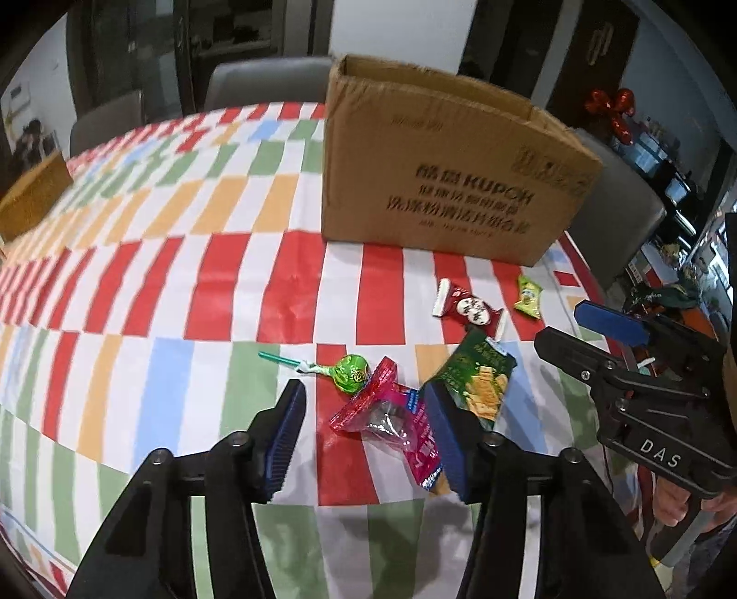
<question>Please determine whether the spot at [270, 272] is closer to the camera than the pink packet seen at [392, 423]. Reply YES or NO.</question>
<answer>NO</answer>
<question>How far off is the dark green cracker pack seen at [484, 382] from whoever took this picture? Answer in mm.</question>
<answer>167 mm</answer>
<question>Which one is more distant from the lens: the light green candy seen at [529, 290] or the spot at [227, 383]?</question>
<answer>the light green candy seen at [529, 290]</answer>
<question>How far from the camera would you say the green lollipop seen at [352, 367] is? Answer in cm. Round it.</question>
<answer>17 cm</answer>
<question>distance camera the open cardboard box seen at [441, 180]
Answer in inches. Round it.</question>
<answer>7 in</answer>
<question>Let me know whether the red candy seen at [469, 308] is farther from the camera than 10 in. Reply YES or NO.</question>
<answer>NO</answer>
